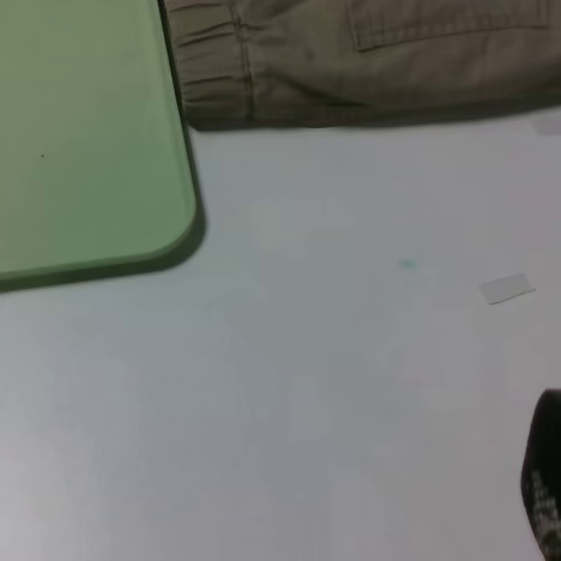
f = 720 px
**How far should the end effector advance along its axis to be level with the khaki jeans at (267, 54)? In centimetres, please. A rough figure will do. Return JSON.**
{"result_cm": 37}

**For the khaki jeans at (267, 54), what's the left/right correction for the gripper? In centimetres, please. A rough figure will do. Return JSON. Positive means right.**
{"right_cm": 4}

